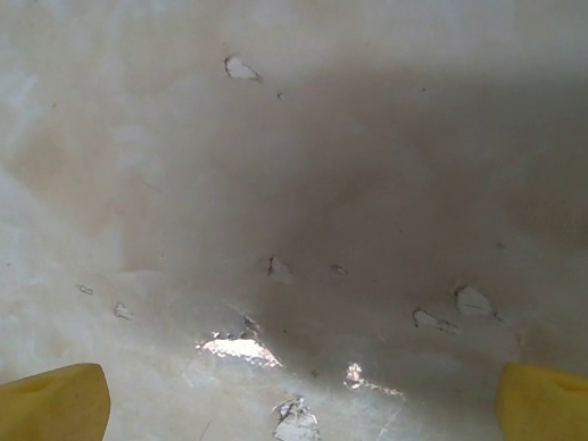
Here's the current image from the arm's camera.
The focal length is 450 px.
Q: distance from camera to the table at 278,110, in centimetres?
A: Approximately 11.5 cm.
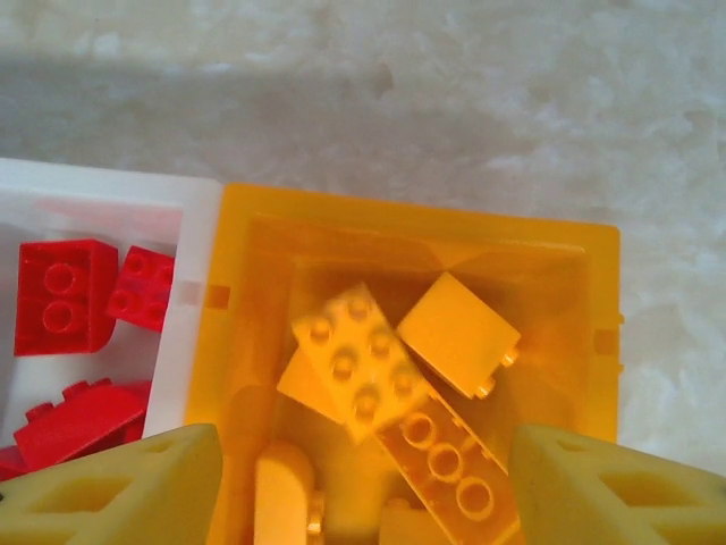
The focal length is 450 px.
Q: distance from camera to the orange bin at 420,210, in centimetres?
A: Approximately 13.6 cm.
